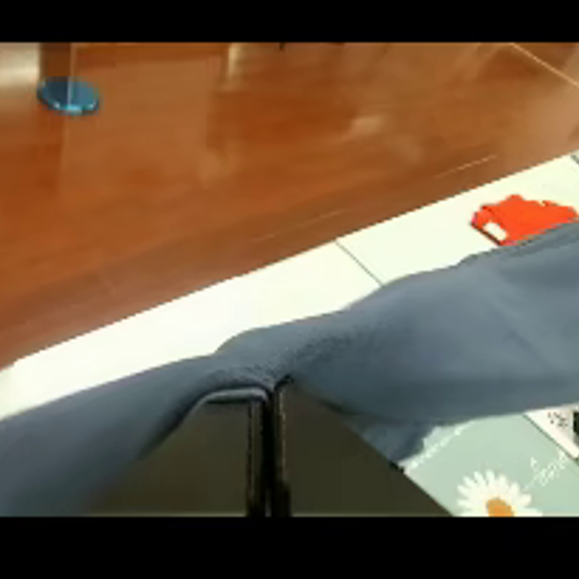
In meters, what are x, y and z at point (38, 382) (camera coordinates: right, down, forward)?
(-0.299, 0.111, 0.801)

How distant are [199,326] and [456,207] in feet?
2.241

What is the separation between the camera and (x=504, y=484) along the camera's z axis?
92.2cm

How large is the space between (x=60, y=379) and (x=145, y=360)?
0.110m

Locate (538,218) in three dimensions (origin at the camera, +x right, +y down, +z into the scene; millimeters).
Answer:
(526, -150, 1447)

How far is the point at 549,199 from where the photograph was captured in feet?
5.071

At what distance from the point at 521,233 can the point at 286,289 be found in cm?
59.1

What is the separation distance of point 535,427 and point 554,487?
0.099 meters

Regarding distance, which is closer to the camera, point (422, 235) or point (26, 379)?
point (26, 379)

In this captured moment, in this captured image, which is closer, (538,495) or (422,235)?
(538,495)

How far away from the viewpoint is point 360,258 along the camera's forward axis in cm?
117.0

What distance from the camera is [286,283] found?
1059mm

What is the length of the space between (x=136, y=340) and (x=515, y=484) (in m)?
0.547

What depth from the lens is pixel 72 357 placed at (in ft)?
2.759

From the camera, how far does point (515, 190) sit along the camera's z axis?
152.3 centimetres

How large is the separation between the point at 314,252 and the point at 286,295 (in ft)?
0.414

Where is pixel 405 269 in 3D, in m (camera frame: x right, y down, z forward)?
(0.202, -0.035, 1.189)

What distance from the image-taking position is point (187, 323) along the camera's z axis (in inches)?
36.93

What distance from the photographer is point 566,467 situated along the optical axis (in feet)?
3.212

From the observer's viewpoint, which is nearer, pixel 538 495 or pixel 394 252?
pixel 538 495

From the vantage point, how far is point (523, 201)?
1482 millimetres
